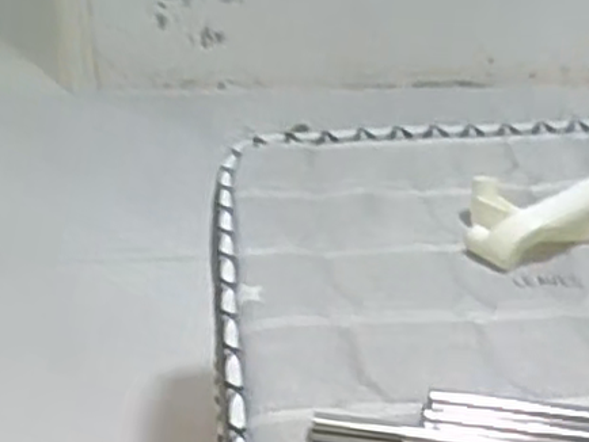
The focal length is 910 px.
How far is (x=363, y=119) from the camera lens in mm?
2575

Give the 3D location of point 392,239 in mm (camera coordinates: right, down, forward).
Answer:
(100, 19, 924)

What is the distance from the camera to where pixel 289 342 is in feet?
2.493

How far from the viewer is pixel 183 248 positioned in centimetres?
166.9

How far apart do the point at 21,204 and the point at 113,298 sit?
0.338m

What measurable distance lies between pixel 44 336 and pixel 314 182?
2.440ft

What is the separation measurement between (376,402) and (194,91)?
1.842 m

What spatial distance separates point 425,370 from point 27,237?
1.159 metres

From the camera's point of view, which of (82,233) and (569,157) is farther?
(82,233)

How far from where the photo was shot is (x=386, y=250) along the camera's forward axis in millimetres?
903

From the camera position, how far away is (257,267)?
86.0 centimetres

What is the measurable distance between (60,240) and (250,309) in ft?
3.202

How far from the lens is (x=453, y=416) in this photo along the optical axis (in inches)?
26.36

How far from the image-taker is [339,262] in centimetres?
87.5

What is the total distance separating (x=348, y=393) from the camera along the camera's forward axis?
0.711 m

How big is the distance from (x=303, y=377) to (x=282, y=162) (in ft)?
1.289

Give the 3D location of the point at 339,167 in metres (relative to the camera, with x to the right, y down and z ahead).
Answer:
(0.053, -0.062, 1.059)

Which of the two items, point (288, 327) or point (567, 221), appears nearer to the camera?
point (288, 327)

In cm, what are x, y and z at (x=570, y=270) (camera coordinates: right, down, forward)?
(26.7, 4.8, 88.2)

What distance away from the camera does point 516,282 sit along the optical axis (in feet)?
2.847

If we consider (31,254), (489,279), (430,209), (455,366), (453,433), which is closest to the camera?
(453,433)

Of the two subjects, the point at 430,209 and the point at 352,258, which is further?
the point at 430,209

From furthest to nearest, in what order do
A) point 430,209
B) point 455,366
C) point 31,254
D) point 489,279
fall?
point 31,254 → point 430,209 → point 489,279 → point 455,366
